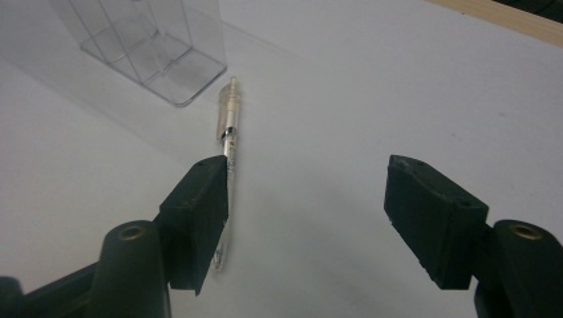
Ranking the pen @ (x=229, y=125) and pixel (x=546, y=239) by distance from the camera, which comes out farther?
Comparing the pen @ (x=229, y=125) with pixel (x=546, y=239), the object at greater depth is the pen @ (x=229, y=125).
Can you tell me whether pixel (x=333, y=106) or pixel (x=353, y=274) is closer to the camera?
Of pixel (x=353, y=274) and pixel (x=333, y=106), the one nearer the lens is pixel (x=353, y=274).
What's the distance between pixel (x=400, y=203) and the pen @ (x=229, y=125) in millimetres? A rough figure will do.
The distance separating pixel (x=400, y=203) and the pen @ (x=229, y=125) is roughly 145 millimeters.
